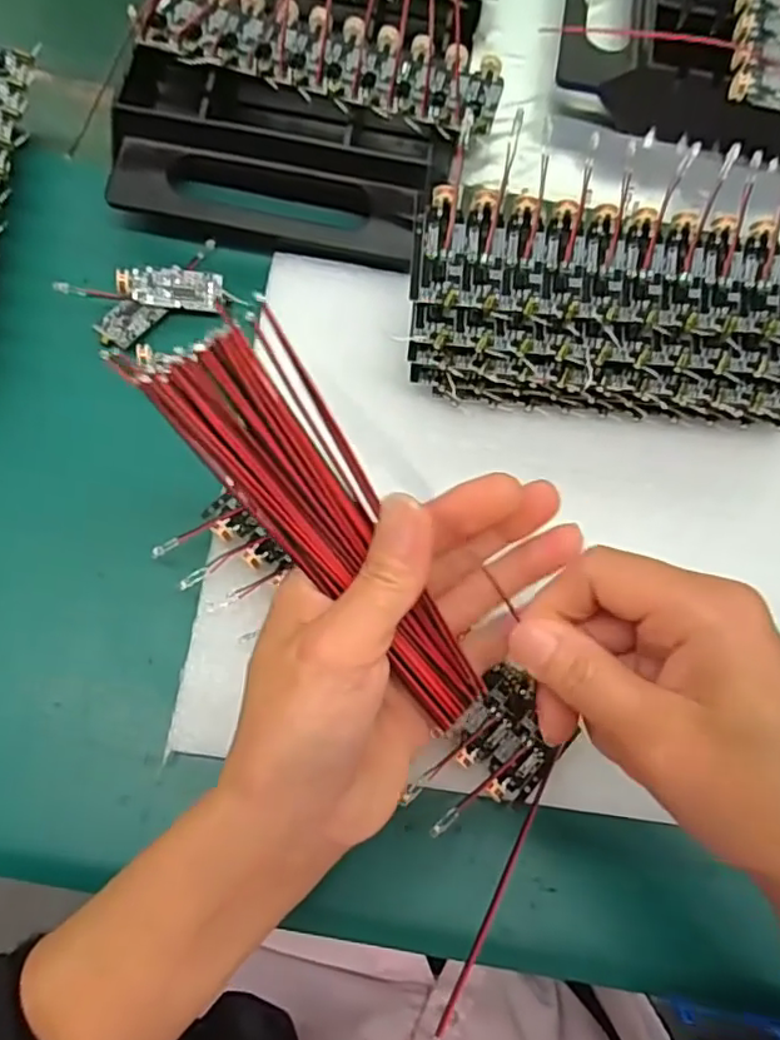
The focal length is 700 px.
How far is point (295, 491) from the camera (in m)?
0.194
